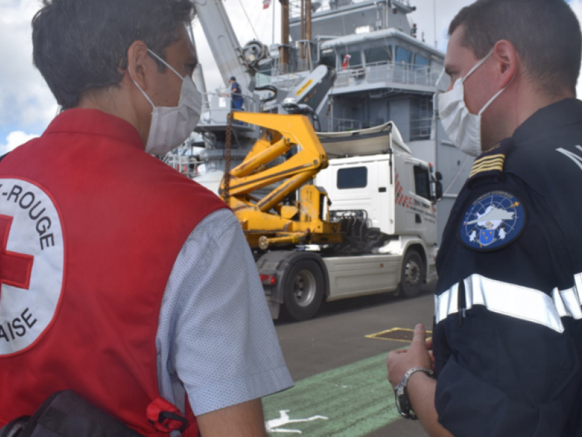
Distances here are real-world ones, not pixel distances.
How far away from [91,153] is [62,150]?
8 centimetres

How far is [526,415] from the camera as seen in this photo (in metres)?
1.22

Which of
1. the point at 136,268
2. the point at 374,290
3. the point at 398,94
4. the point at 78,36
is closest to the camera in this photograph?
the point at 136,268

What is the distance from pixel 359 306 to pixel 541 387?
10.4m

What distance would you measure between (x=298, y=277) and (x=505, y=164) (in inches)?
330

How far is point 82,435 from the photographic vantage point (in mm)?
1107

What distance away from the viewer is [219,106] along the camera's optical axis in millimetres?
20294

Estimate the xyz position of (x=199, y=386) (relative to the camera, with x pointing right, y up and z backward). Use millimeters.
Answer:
(-185, -340, -1165)

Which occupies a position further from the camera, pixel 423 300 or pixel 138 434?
pixel 423 300

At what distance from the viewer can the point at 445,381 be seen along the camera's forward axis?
4.41 feet

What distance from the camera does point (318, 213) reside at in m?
10.5

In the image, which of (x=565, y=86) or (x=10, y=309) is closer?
(x=10, y=309)

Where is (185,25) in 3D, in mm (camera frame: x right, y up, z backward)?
(-293, 536, -1596)

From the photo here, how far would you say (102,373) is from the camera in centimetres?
117

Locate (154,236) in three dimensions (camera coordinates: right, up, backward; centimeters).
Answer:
(-27, -4, -115)

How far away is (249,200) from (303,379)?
18.4 feet

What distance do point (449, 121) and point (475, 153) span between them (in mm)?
161

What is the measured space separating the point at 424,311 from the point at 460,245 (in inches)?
374

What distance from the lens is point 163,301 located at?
1.17 metres

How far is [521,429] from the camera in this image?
122cm

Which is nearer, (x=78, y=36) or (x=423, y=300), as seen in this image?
(x=78, y=36)

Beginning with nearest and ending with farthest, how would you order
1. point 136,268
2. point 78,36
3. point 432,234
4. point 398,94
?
point 136,268 → point 78,36 → point 432,234 → point 398,94

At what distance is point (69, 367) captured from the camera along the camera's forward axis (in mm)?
1189
